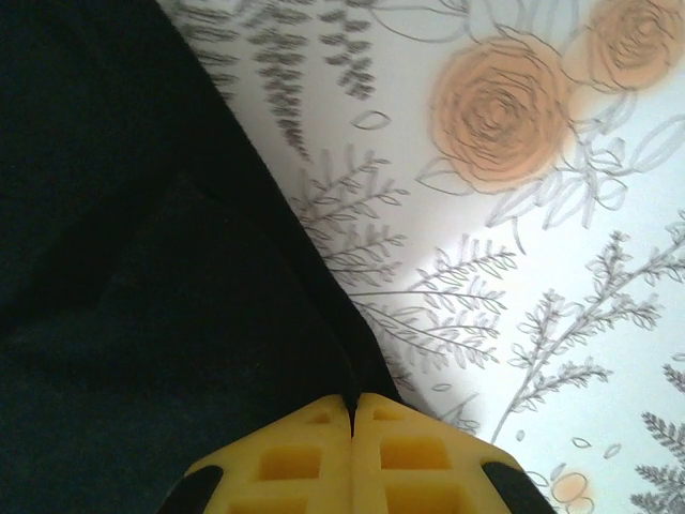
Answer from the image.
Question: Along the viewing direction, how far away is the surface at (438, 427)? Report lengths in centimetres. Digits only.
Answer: 7.4

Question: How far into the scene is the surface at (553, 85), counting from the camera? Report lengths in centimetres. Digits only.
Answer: 11.4

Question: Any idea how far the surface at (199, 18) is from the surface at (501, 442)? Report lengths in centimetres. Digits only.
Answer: 15.5

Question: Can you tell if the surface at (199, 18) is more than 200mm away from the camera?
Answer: No.

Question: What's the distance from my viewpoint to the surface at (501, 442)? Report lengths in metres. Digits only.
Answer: 0.139

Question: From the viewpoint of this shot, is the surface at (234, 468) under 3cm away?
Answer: No.

